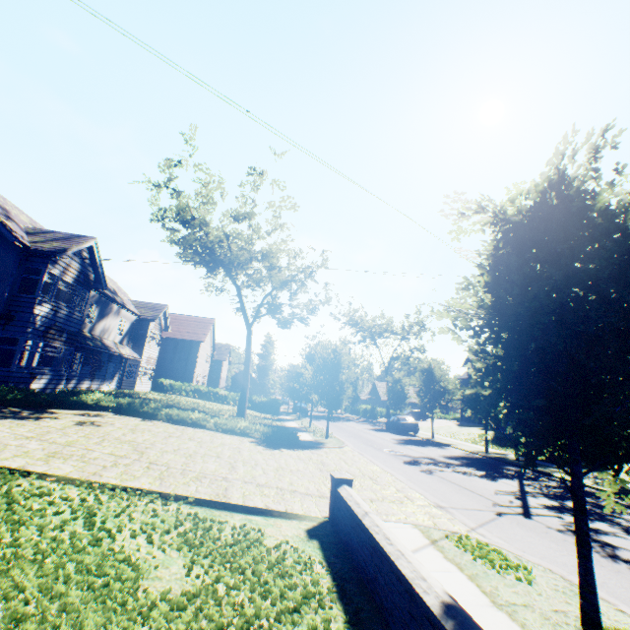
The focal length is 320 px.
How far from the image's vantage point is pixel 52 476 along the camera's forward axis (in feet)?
21.4

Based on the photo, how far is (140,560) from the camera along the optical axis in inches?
175

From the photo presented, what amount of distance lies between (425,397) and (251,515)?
82.2 feet

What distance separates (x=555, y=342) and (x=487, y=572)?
4038 mm

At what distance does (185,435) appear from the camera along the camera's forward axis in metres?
13.3

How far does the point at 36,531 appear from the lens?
4625 millimetres

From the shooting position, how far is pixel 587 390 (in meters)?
4.32

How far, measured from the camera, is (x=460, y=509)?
8.76m

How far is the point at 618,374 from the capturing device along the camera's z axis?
379cm

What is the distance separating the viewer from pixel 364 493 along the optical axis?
9.22 metres

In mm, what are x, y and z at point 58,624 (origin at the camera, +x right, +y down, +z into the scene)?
(-2538, 3064, 3117)

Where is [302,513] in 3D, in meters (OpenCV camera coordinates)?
(-0.27, 4.41, 7.00)

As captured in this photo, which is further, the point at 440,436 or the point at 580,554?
the point at 440,436

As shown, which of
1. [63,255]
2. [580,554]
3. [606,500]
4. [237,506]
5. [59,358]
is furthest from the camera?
[59,358]

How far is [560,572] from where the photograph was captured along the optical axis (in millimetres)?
5523

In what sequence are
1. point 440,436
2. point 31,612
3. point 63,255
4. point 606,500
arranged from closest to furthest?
point 31,612 < point 606,500 < point 63,255 < point 440,436

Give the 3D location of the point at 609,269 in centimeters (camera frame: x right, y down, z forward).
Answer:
(371, -58, 397)

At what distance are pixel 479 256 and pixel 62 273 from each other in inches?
779

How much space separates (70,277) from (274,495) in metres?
17.1

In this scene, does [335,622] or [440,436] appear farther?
[440,436]

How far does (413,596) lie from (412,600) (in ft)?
0.20

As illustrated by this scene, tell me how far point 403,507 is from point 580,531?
15.5ft

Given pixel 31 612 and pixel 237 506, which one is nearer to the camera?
pixel 31 612
